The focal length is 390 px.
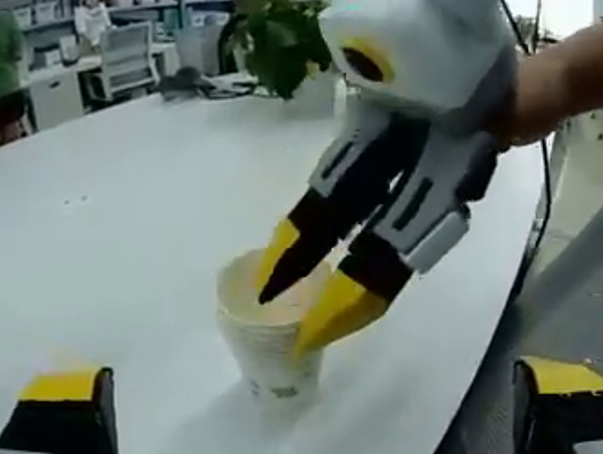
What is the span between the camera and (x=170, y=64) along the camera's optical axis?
2.957m

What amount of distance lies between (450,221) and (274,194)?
0.422 metres

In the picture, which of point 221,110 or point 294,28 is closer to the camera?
point 294,28

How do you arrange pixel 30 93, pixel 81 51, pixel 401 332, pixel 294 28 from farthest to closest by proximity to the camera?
1. pixel 81 51
2. pixel 30 93
3. pixel 294 28
4. pixel 401 332

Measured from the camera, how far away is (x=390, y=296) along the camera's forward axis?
0.563 ft

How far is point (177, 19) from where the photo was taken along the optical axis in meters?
3.647

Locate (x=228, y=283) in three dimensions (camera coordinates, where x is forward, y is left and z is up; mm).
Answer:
(243, 47, -36)

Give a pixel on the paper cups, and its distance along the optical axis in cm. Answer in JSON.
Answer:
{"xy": [265, 330], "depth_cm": 21.1}

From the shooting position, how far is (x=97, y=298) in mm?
375

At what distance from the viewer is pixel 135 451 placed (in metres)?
0.233

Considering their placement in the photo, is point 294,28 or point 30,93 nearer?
point 294,28

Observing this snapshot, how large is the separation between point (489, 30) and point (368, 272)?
0.118 m

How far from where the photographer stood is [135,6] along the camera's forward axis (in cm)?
440.0

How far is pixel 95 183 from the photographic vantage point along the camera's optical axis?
61.6 cm

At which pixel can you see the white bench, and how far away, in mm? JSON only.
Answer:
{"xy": [84, 245], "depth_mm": 457}

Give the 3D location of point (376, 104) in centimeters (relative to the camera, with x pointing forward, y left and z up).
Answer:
(20.0, -4.1, 6.6)

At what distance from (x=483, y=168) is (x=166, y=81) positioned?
43.51 inches

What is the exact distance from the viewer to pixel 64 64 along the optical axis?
104.76 inches

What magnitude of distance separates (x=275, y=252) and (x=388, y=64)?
0.392ft
